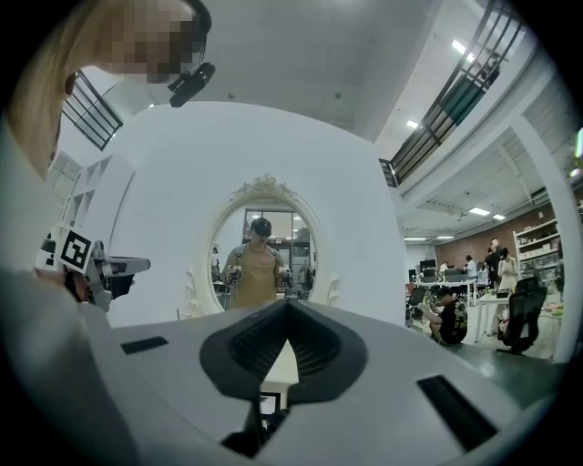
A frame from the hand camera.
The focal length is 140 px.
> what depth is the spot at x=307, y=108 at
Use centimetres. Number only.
337.2
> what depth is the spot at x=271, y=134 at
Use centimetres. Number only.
74.0
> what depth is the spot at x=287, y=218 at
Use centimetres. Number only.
60.0
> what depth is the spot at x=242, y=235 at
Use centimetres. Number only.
58.3
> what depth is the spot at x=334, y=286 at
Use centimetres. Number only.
49.4
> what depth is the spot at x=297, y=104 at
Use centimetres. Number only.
325.0
